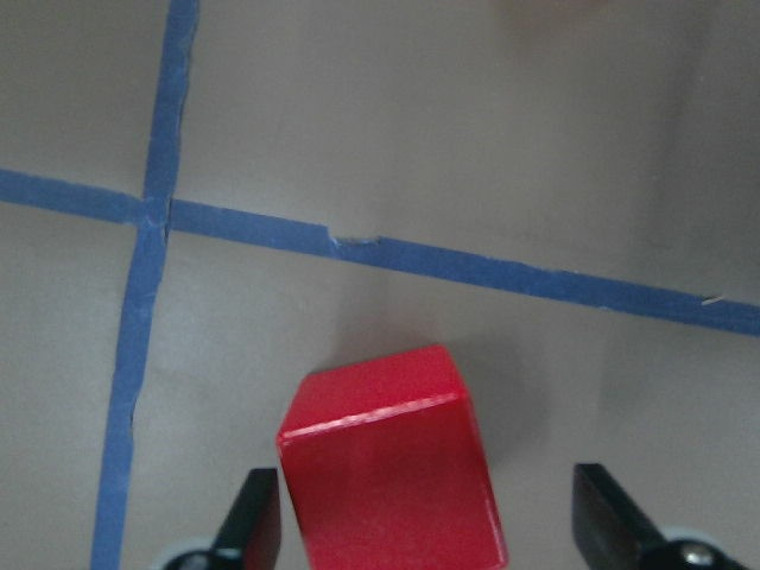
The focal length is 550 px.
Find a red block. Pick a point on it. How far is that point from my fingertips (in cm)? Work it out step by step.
Where the fingertips would meet: pixel (423, 483), depth ~ 16.0 cm
Red block: pixel (384, 460), depth ~ 13.5 cm
Ahead = object depth - fingertip depth = 13.5 - 16.0 = -2.5 cm
Right of the fingertips ~ -1.1 cm
Down from the fingertips ~ -1.5 cm
Total distance = sqrt(ahead**2 + right**2 + down**2) = sqrt((-2.5)**2 + (-1.1)**2 + (-1.5)**2) = 3.1 cm
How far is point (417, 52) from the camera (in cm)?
16.8
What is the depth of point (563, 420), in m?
0.18
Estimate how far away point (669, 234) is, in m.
0.18
